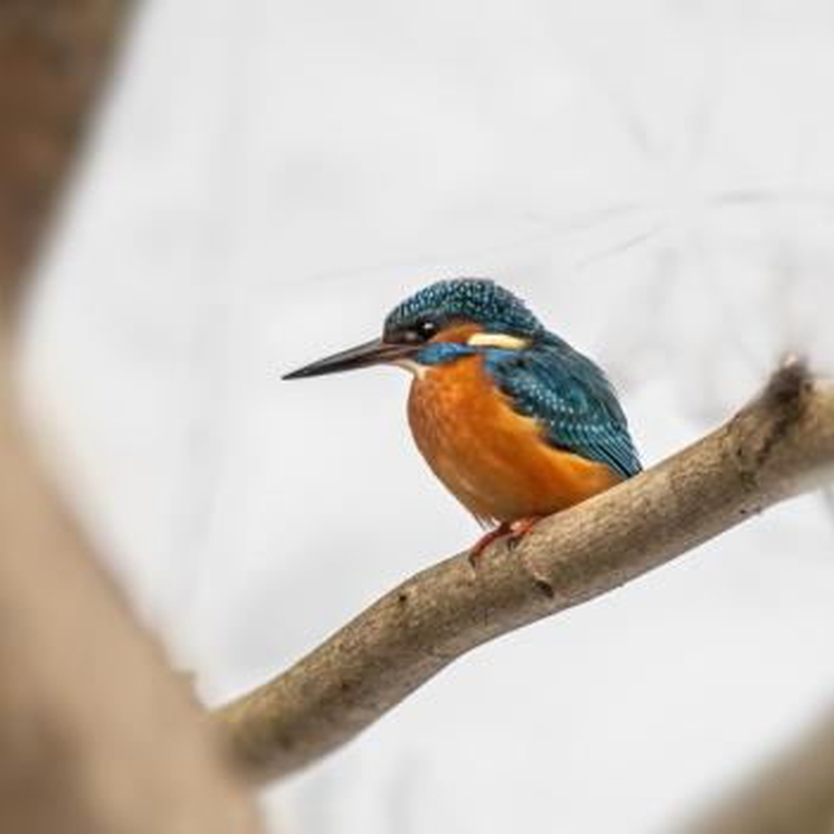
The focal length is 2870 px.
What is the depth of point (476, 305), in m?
0.933
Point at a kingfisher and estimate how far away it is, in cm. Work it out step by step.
Pixel: (500, 402)
Edges: (390, 312), (595, 493)
Apparent size = √((595 − 390)² + (493 − 312)²) = 273 px
True size ≈ 8.7 cm
Distance = focal length × true size / apparent size = 2870 × 8.7 / 273 = 91.5 cm
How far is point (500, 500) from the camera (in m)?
0.880
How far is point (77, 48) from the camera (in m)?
0.825
